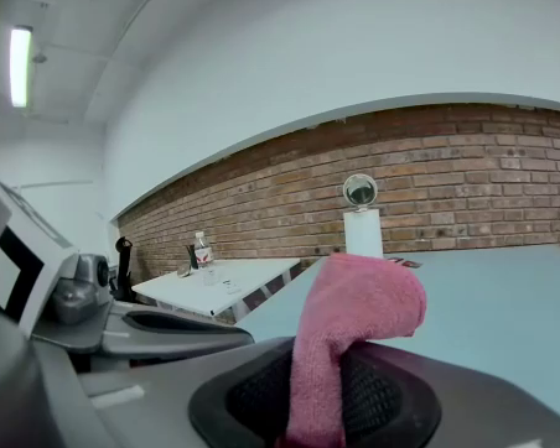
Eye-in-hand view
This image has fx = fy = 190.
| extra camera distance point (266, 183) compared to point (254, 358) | 1.016 m |
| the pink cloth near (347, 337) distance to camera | 0.075 m |
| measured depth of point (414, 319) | 0.076 m |
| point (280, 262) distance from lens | 0.969 m |
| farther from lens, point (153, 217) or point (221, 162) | point (153, 217) |
